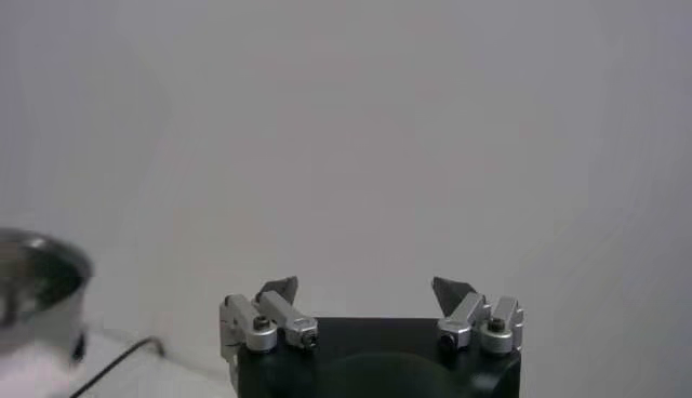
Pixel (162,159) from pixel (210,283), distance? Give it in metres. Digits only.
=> 0.204
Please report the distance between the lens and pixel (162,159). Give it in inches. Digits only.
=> 21.3
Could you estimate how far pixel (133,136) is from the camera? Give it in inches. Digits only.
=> 21.8
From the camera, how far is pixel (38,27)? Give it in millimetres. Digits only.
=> 596
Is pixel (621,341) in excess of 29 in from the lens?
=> No
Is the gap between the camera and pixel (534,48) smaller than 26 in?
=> Yes
